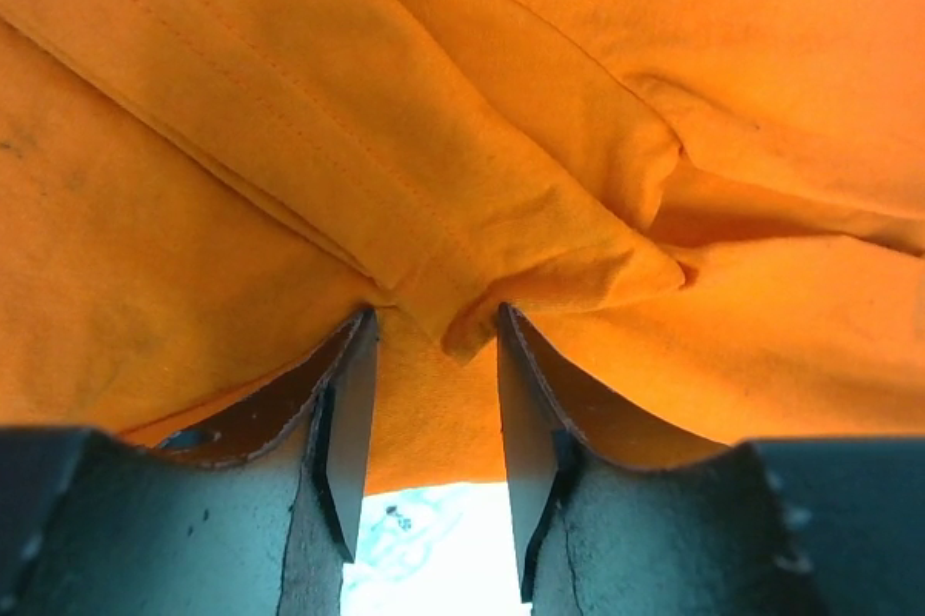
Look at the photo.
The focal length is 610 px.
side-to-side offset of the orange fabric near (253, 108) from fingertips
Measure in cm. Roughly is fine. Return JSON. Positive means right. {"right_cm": -4}
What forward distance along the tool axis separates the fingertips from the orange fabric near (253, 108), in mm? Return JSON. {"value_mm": 16}
